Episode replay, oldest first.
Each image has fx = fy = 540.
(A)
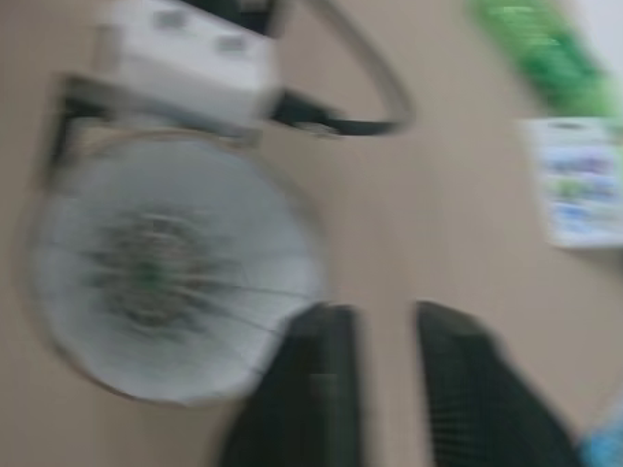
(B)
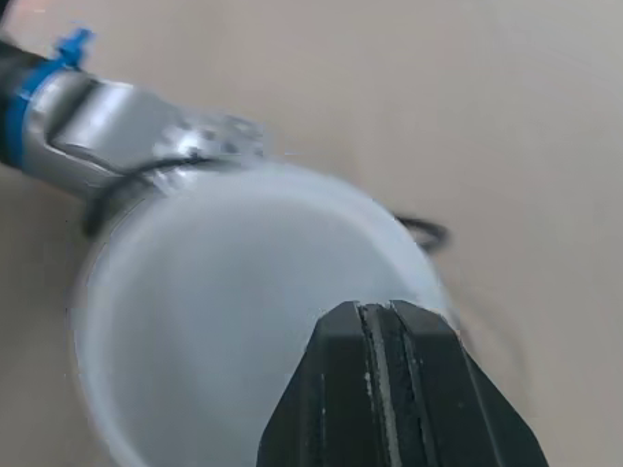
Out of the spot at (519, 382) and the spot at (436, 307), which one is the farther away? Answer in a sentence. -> It would be the spot at (519, 382).
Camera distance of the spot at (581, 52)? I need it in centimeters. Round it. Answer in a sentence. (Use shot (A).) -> The spot at (581, 52) sits about 57 cm away.
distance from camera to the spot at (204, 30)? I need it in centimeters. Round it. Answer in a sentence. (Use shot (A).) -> I'd say 17 cm.
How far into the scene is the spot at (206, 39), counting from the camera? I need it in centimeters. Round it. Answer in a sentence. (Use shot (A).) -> The depth is 17 cm.
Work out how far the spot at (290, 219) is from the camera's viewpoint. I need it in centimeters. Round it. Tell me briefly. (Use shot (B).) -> 11 cm.
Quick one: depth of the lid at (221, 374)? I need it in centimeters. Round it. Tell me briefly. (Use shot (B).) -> 10 cm, roughly.
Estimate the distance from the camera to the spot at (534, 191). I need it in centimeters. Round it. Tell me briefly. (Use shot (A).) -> Looks like 51 cm.
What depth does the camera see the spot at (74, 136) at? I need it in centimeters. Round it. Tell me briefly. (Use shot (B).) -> Roughly 26 cm from the viewpoint.
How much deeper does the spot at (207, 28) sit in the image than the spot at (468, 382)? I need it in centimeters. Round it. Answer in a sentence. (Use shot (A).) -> The gap is 10 cm.
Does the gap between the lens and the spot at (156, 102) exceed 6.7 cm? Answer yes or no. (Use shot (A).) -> yes
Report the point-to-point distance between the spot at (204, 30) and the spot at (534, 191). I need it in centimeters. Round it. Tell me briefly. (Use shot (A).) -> Somewhere around 42 cm.
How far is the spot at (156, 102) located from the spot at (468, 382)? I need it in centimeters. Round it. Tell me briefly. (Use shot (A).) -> Close to 13 cm.
